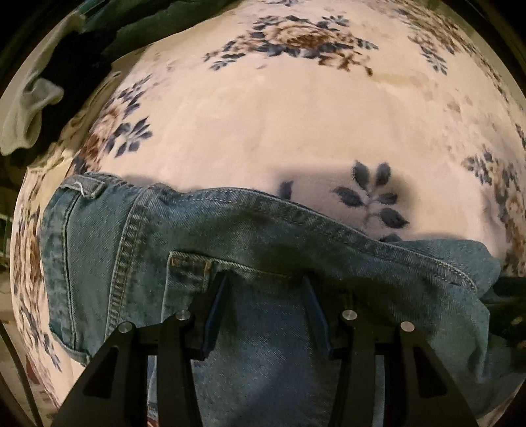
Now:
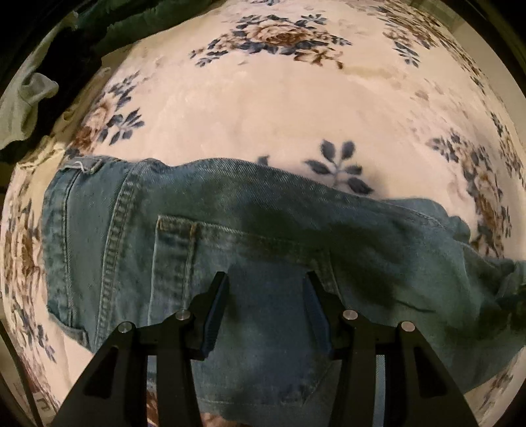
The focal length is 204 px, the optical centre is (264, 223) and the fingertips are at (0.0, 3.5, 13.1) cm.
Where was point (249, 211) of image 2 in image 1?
[269, 251]
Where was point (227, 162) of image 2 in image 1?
[247, 196]
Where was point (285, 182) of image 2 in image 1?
[311, 225]
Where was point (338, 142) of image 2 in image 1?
[372, 163]
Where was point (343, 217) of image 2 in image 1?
[368, 271]
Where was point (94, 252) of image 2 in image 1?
[98, 284]
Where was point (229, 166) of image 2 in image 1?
[249, 202]
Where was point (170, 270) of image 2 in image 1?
[182, 305]
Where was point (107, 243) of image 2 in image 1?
[114, 277]
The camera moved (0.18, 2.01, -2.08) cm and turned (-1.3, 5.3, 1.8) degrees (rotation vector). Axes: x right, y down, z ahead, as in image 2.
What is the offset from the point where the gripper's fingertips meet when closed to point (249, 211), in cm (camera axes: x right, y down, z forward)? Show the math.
Same point in image 1: (269, 251)
Lens distortion: small
Without the rotation = (269, 251) rotated by (1.3, -5.3, -1.8) degrees = (251, 246)
Shift in y = 246 - 211 = 35 px
Pixels from centre = 246 - 223 = 23 px
Depth = (focal length * move down - pixels from centre * move ahead) / shift = (204 * 2.01 - 23 * (-2.08)) / 35 = (410.04 - (-47.84)) / 35 = 457.88 / 35 = 13.1 cm
Right of the camera = (x - centre x) * depth / focal length = (249 - 264) * 13.1 / 204 = -1.0 cm
Down from the camera = (y - centre y) * depth / focal length = (211 - 223) * 13.1 / 204 = -0.8 cm
Offset = (right, down, depth) - fingertips = (-1.0, -0.8, 13.1) - (0.0, 3.5, 13.1) = (-1.0, -4.3, 0.0) cm
Between the fingers? no
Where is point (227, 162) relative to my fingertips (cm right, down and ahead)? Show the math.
Same point in image 1: (247, 196)
Lens distortion: too large to triangulate
Depth by eye ~ 12.7 cm
Right of the camera ~ -2.4 cm
Down from the camera ~ -4.0 cm
Offset = (right, down, depth) - fingertips = (-2.4, -4.0, 12.7) - (0.0, 3.5, 13.1) = (-2.4, -7.5, -0.4) cm
Between the fingers? no
